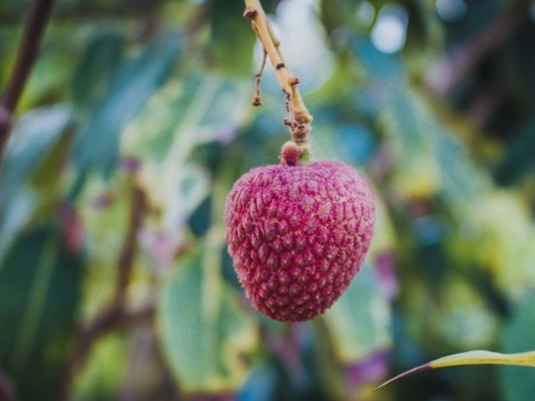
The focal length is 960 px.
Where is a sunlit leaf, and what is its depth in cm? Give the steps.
Pixel: (206, 318)
Edges: (208, 392), (230, 163)
Size in pixels = sqrt((230 - 208)^2 + (392 - 163)^2) = 230 px
Actual size: about 7.0 cm
Depth = focal length * actual size / size in pixels = 960 * 7.0 / 230 = 29.2 cm
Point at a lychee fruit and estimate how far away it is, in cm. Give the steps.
Pixel: (297, 233)
Edges: (277, 319), (318, 161)
Size in pixels = sqrt((318 - 277)^2 + (319 - 161)^2) = 163 px
Actual size: about 3.5 cm
Depth = focal length * actual size / size in pixels = 960 * 3.5 / 163 = 20.6 cm
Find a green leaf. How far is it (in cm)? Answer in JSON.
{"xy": [34, 313], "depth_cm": 34.3}
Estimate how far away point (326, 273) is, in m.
0.202
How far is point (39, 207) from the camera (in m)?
0.362
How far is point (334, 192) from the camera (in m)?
0.203
